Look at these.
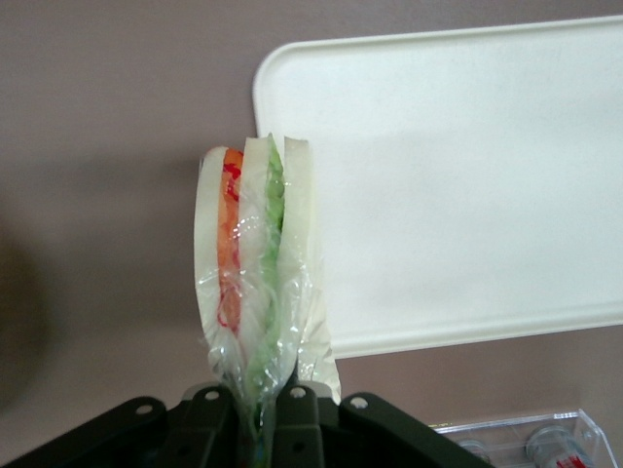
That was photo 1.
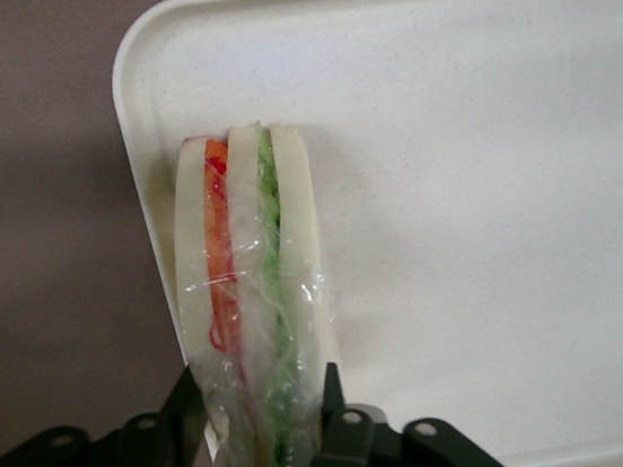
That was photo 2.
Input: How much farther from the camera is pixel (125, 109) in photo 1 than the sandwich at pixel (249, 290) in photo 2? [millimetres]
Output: 148mm.
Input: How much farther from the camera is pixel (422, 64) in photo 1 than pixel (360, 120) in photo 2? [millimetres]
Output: 96mm.
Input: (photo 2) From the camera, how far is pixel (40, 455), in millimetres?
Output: Approx. 100mm.
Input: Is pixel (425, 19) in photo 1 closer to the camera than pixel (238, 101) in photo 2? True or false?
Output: False.
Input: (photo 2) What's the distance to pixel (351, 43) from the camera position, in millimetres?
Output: Approx. 174mm.
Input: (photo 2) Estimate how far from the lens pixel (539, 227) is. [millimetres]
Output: Approx. 202mm.
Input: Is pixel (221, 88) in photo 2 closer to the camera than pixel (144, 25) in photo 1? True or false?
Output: True.
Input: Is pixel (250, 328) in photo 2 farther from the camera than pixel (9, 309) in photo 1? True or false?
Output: False.
